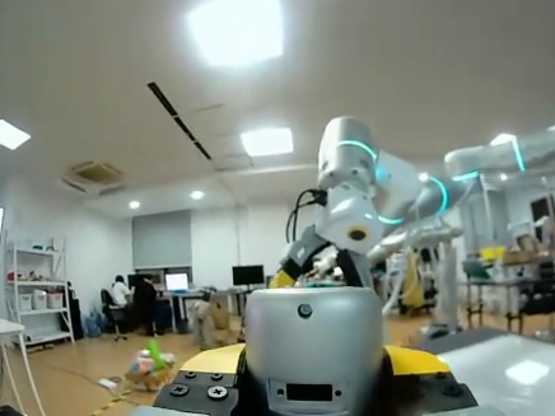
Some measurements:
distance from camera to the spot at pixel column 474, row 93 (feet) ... 7.0
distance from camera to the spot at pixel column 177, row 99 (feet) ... 7.7
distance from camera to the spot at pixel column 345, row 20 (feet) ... 5.1
